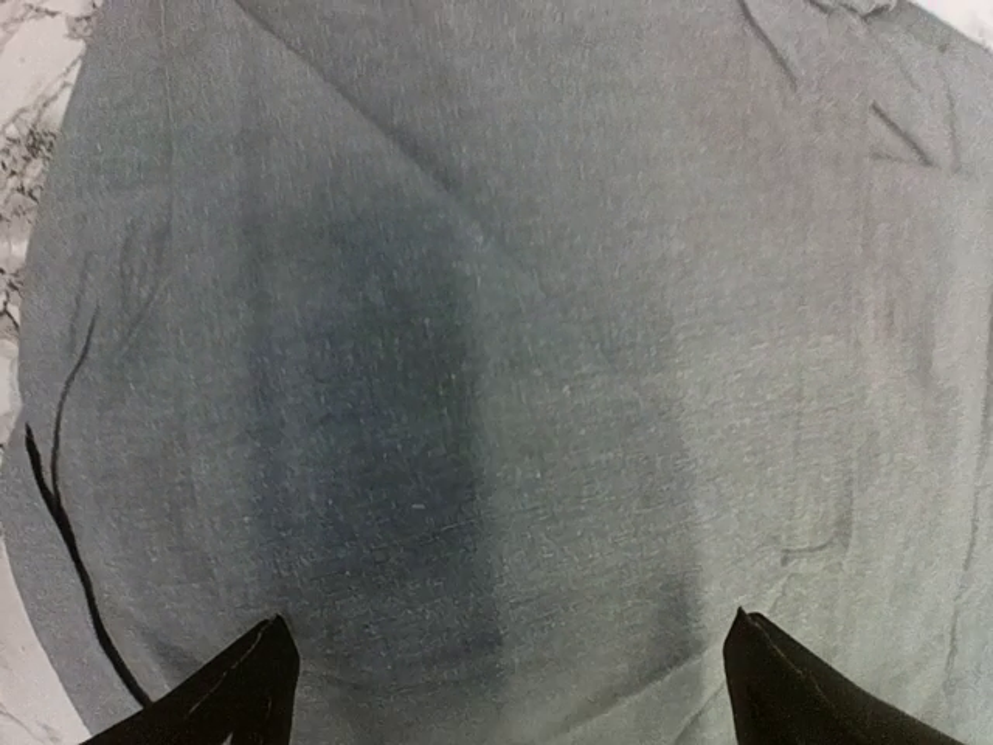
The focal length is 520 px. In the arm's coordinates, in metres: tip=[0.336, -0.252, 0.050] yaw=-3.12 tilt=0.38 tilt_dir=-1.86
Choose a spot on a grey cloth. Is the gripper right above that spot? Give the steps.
Grey cloth: at (539, 337)
Spot straight below the gripper: (497, 592)
Gap right in the image ≈ 0.011 m
Gap up in the image ≈ 0.062 m
Image right, in the arm's axes = (cos(yaw), sin(yaw)) = (cos(-3.12), sin(-3.12)) = (-1.000, -0.022)
Image up, in the arm's axes = (-sin(yaw), cos(yaw)) = (0.022, -1.000)
Move = gap right * image right + gap up * image up = 0.011 * (-1.000, -0.022) + 0.062 * (0.022, -1.000) = (-0.010, -0.062) m
New position = tip + move = (0.336, -0.252) + (-0.010, -0.062) = (0.326, -0.314) m
Distance to move = sqrt((-0.010)^2 + (-0.062)^2) = 0.063 m
Lined up (within 0.02 m)? 0.063 >= 0.02, so no
